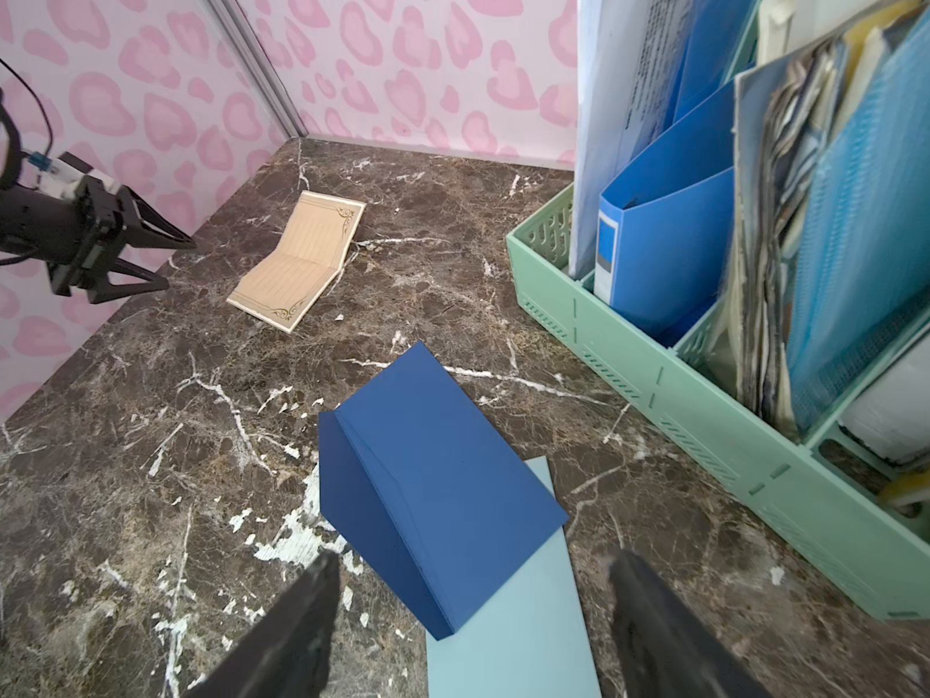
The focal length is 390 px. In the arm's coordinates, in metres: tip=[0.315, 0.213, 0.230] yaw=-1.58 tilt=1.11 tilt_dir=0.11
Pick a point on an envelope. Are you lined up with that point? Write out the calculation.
Envelope: at (439, 484)
Where the gripper would land if lowered vertically: (545, 628)
Gap right in the image ≈ -0.079 m
Gap up in the image ≈ 0.094 m
Image right, in the arm's axes = (cos(yaw), sin(yaw)) = (cos(-1.58), sin(-1.58)) = (-0.009, -1.000)
Image up, in the arm's axes = (-sin(yaw), cos(yaw)) = (1.000, -0.009)
Move = gap right * image right + gap up * image up = -0.079 * (-0.009, -1.000) + 0.094 * (1.000, -0.009) = (0.095, 0.078) m
Goal = tip + move = (0.315, 0.213) + (0.095, 0.078) = (0.410, 0.291) m
Length of the move = sqrt(0.095^2 + 0.078^2) = 0.123 m
Lined up (within 0.02 m)? 0.123 >= 0.02, so no
